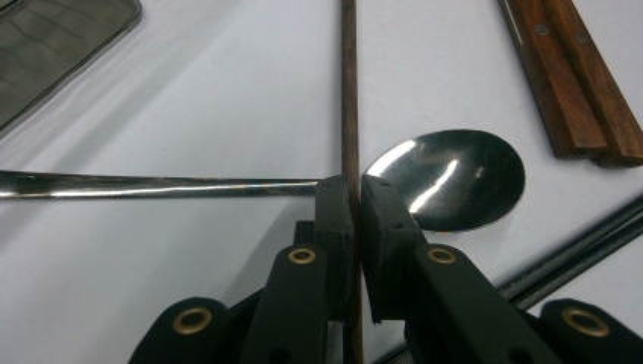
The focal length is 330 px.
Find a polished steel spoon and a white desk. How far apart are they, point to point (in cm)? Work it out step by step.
Polished steel spoon: at (455, 178), depth ≈ 11.3 cm
White desk: at (188, 99), depth ≈ 12.9 cm
Offset across the image ≈ 10.3 cm
Depth offset = 12.9 − 11.3 = 1.6 cm
Distance = √(offset across the image² + depth offset²) = √(10.3² + 1.6²) = 10.4 cm
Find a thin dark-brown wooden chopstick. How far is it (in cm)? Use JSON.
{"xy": [349, 84], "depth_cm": 13.5}
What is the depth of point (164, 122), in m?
0.124
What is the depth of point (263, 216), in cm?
11.2
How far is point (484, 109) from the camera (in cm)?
13.8
